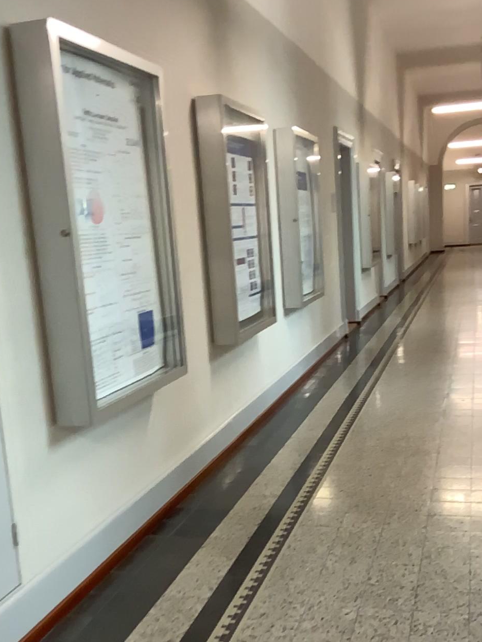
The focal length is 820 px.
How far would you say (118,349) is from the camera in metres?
3.62

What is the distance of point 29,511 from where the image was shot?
301 centimetres

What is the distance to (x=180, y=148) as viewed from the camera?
4.59 metres

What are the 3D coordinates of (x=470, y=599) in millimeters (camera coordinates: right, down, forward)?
(865, 1051, 2999)

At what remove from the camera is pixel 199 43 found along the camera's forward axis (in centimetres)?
504

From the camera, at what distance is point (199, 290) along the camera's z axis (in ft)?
15.5

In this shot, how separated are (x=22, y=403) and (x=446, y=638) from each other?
1722mm

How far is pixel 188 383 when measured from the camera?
449 cm

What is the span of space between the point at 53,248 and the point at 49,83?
0.59 meters

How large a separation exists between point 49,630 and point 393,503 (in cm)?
186

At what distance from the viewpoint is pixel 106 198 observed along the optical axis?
3575 mm

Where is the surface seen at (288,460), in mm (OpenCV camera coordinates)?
(289, 850, 4926)

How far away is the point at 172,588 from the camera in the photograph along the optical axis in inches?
130

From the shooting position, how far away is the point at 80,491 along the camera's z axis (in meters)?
3.38

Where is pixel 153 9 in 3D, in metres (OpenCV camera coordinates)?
(-0.45, -1.61, 4.42)

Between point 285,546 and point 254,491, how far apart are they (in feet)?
2.56
